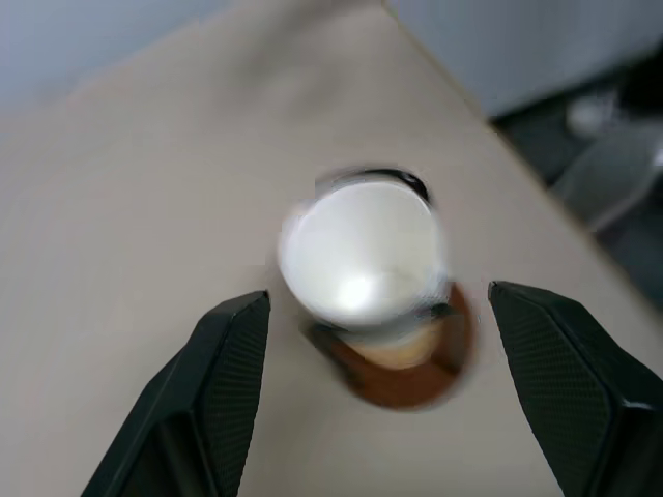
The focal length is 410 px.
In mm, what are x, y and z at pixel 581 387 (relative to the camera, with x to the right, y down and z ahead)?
(41, 23, 67)

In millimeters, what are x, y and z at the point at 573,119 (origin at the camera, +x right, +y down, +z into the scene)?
(625, -339, 1047)

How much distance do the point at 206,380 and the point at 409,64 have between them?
40.8cm

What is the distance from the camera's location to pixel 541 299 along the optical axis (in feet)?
0.270

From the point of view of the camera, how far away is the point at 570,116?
41.81 inches

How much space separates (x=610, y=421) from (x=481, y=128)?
0.322m

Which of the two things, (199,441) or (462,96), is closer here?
(199,441)

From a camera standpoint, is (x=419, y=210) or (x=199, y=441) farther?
(x=419, y=210)

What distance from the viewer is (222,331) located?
0.074m

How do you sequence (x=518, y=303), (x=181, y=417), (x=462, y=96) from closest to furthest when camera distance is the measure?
(x=181, y=417)
(x=518, y=303)
(x=462, y=96)

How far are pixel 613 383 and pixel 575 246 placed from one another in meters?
0.252

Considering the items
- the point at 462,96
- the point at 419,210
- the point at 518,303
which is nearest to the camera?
the point at 518,303

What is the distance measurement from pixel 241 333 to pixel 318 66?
41.7 centimetres

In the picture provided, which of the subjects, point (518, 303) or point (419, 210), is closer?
point (518, 303)

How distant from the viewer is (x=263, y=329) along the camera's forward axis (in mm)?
100

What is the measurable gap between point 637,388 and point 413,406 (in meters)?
0.191

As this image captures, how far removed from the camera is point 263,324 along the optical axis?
0.329 feet

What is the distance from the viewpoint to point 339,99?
0.406 metres

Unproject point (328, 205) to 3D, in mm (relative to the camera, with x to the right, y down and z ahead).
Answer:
(-1, -22, 198)

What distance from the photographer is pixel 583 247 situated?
27.8 centimetres

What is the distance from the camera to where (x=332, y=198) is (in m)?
0.197

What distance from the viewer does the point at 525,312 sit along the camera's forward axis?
0.086 meters

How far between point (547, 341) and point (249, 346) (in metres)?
0.059
